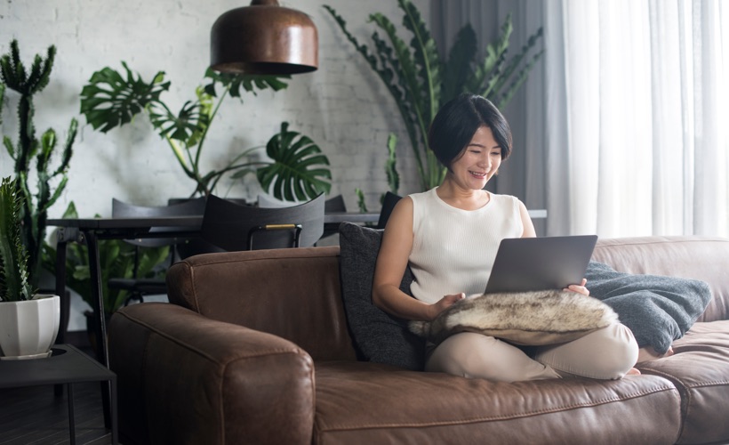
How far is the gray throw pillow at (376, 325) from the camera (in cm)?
222.3
